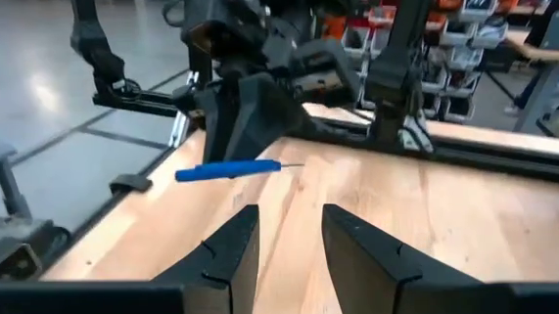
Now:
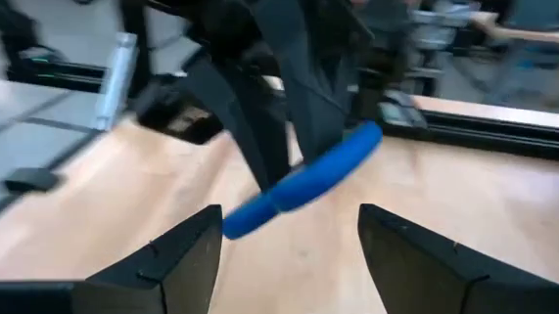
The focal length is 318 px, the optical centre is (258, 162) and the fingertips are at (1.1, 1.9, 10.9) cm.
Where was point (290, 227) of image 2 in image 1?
[315, 229]
